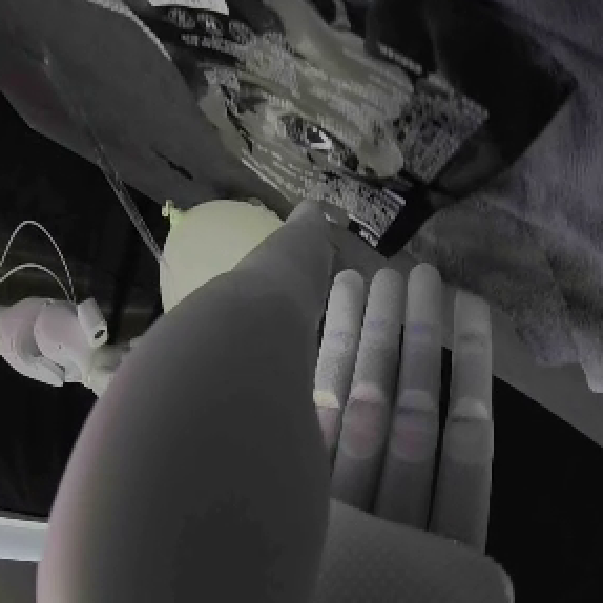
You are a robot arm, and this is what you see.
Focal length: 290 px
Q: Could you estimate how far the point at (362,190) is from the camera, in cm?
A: The depth is 14.3 centimeters.
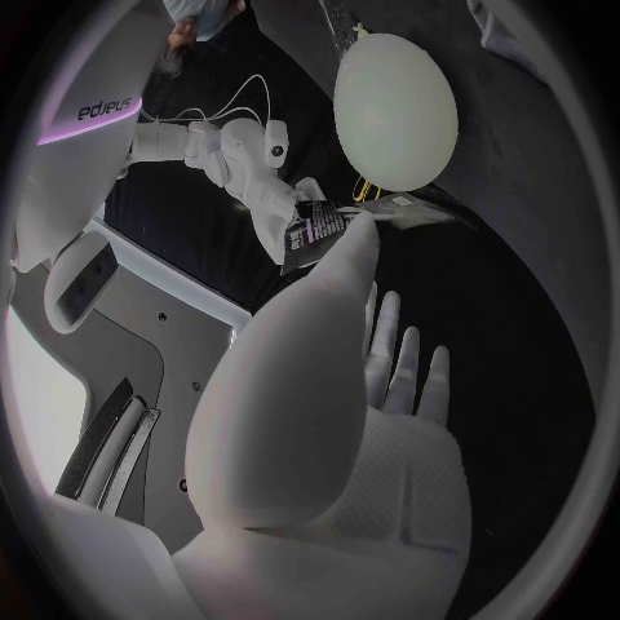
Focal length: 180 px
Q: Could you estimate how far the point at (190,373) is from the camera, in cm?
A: The depth is 119.3 centimeters.
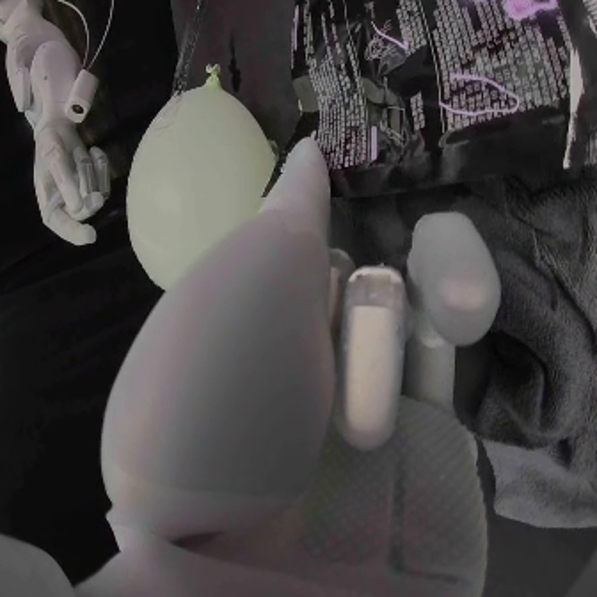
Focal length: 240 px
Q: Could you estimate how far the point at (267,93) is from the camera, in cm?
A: The depth is 19.6 centimeters.
